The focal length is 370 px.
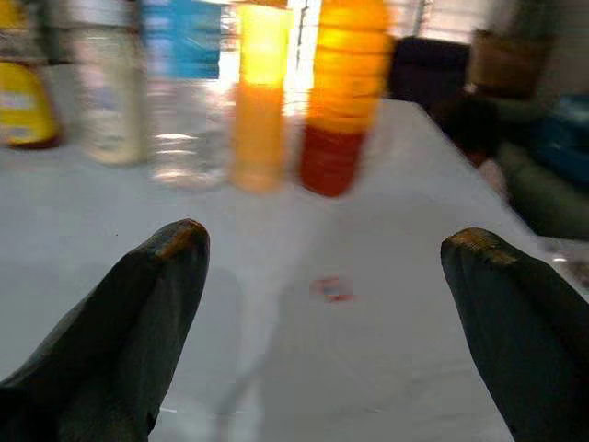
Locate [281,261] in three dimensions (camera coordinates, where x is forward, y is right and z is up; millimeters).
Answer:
(249, -9, -30)

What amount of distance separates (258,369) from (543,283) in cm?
14.1

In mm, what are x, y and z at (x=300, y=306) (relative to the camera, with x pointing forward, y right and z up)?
(218, 3, -52)

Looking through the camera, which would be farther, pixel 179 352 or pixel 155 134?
pixel 155 134

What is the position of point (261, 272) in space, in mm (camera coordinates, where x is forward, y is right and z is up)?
(236, -21, -35)

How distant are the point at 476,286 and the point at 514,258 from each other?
1.2 centimetres

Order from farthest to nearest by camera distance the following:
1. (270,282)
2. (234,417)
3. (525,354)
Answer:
(270,282) > (234,417) > (525,354)

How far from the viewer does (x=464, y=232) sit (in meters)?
0.10

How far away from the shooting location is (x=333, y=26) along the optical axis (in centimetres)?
27.5

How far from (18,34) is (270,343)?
309mm

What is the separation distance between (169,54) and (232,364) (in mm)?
210

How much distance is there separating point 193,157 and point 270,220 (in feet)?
0.28

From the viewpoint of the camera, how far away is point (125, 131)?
317 mm

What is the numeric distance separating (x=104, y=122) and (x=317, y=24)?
0.620ft

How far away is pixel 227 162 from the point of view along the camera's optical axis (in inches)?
12.58

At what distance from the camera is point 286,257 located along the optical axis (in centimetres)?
25.4

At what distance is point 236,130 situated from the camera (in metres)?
0.30

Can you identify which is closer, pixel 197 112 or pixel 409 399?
pixel 409 399

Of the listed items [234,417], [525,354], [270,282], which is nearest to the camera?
[525,354]

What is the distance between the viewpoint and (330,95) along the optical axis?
0.30 meters

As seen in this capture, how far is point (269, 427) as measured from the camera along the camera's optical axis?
15.9 centimetres

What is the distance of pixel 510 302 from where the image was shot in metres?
0.07

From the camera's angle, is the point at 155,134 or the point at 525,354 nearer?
the point at 525,354
